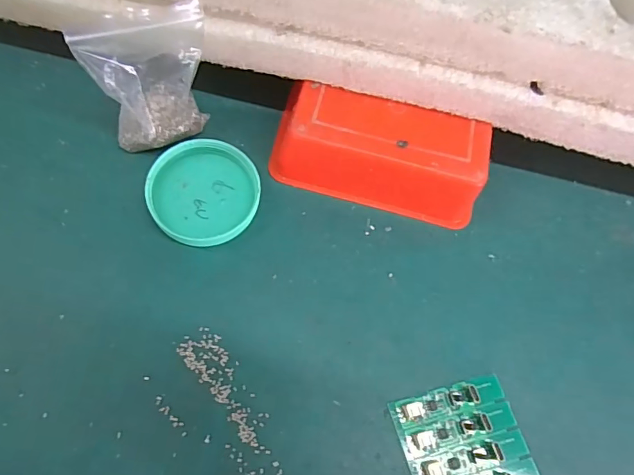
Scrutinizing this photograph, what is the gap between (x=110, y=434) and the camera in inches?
8.35

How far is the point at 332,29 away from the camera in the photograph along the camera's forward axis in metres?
0.233

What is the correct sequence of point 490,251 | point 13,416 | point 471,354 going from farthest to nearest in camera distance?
point 490,251 > point 471,354 > point 13,416

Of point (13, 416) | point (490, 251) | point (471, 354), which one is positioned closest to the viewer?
point (13, 416)

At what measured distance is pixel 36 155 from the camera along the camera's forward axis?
0.263 metres

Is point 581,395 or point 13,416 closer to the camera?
point 13,416

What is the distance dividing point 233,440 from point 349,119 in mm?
184

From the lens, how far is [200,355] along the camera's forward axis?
0.232 m

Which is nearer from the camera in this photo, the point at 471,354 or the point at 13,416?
the point at 13,416

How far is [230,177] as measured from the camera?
10.78 inches

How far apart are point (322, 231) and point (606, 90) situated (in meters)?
0.162

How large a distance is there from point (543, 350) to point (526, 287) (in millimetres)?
36

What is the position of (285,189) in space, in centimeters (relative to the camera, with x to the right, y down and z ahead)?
(-2.1, -3.1, 27.9)

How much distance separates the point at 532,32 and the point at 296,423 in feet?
0.716

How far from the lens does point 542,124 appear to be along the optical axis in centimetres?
26.2

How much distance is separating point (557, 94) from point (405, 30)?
8.8 centimetres

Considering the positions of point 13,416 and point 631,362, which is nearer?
point 13,416

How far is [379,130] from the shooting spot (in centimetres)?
25.7

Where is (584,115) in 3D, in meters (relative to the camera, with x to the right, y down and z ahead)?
(0.138, -0.064, 0.249)

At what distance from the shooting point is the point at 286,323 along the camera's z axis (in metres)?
0.247

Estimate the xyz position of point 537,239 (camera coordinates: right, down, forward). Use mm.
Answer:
(134, 1, 291)

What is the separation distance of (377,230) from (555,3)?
141 mm

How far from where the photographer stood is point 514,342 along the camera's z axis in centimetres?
26.5
